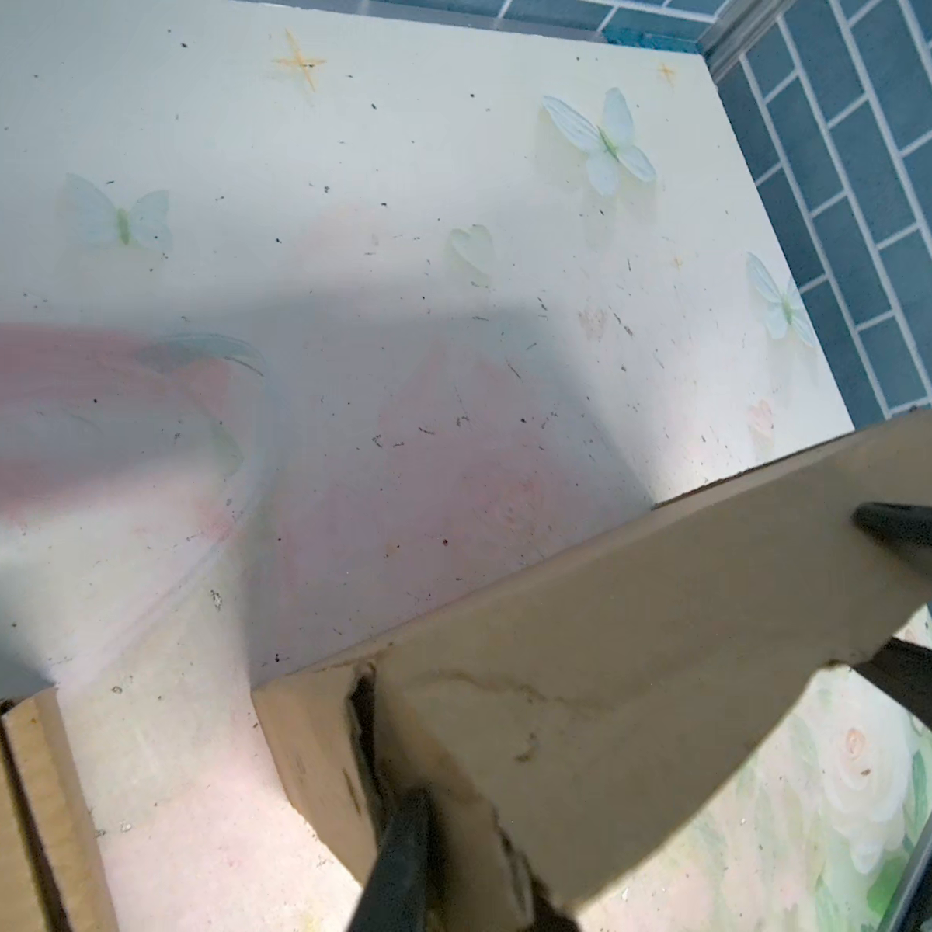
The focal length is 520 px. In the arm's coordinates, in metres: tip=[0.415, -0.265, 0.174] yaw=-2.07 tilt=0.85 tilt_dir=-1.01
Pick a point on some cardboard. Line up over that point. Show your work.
Cardboard: pixel (572, 700)
Where the gripper would land: (450, 812)
Error right in the picture ≈ 0.013 m
Error up in the picture ≈ 0.018 m
Picture right, in the arm's axes = (cos(yaw), sin(yaw)) = (cos(-2.07), sin(-2.07)) = (-0.479, -0.878)
Picture up, in the arm's axes = (-sin(yaw), cos(yaw)) = (0.878, -0.479)
Move = error right × picture right + error up × picture up = 0.013 × (-0.479, -0.878) + 0.018 × (0.878, -0.479) = (0.010, -0.020) m
Goal = tip + move = (0.415, -0.265) + (0.010, -0.020) = (0.425, -0.285) m
Distance to move = √(0.010² + (-0.020)²) = 0.022 m
Lined up before moving (within 0.02 m)? 0.022 ≥ 0.02, so no
